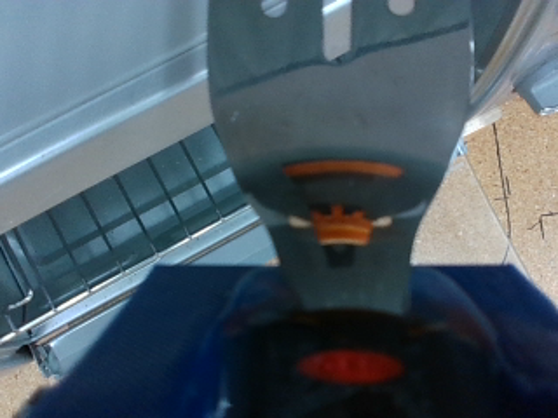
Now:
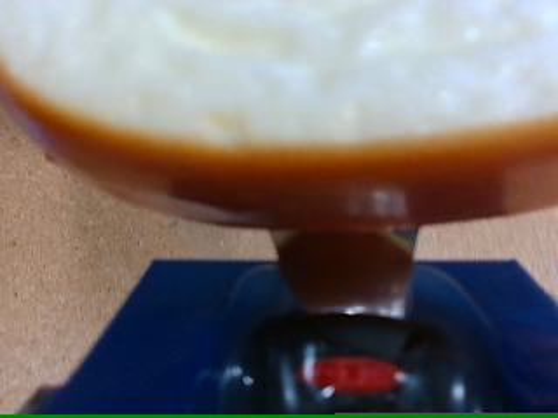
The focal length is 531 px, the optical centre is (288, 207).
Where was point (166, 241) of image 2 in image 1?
out of view
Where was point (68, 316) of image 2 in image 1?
out of view
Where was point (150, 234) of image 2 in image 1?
out of view
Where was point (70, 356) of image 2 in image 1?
out of view
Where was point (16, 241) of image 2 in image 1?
out of view
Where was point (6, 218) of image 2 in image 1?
out of view
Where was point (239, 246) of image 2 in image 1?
out of view
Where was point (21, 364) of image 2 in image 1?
out of view
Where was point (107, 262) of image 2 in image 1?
out of view
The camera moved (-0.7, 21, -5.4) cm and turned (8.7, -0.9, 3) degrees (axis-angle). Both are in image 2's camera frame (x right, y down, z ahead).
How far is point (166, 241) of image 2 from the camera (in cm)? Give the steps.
In image 1: out of view, so can't triangulate
Depth by eye ≈ 40.0 cm
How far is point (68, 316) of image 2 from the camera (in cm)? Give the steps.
In image 1: out of view, so can't triangulate
Depth by eye ≈ 38.6 cm
